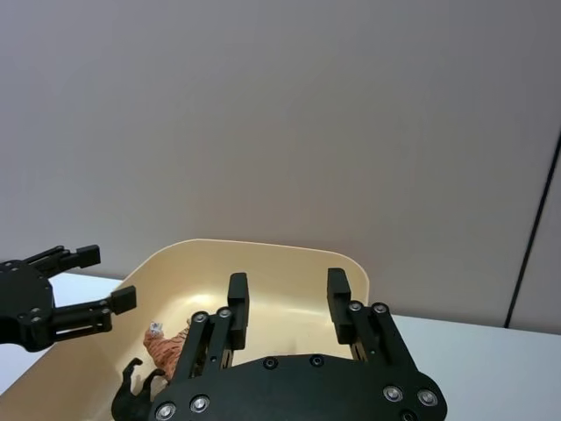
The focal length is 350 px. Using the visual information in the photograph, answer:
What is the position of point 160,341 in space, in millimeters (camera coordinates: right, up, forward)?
(-124, -134, 349)

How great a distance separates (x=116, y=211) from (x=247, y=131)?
21.5 cm

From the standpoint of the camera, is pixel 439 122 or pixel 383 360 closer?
pixel 383 360

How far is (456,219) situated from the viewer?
33.1 cm

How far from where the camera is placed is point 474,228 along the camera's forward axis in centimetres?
33.0

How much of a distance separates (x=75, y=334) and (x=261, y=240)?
203 millimetres

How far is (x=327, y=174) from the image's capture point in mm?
339

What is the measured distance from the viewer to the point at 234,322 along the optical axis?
0.485ft

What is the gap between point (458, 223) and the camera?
1.089ft

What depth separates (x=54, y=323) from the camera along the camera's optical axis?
250mm

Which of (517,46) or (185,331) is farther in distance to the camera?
(185,331)

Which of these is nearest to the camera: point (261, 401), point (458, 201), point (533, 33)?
point (261, 401)

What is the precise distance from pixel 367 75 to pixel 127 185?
293 mm

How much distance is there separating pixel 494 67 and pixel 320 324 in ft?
0.966

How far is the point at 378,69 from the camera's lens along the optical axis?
0.279 meters

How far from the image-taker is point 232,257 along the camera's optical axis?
1.315 feet

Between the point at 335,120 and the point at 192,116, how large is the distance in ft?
0.461

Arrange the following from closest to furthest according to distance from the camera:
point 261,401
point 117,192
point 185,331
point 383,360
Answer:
point 261,401 < point 383,360 < point 185,331 < point 117,192

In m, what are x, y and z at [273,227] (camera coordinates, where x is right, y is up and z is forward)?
(-0.009, -0.019, 0.388)

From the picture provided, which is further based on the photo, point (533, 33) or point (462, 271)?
point (462, 271)

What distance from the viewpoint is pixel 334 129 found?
31.4 cm

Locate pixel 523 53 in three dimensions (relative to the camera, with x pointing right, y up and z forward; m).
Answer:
(0.178, 0.115, 0.251)

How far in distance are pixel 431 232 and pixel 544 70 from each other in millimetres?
162
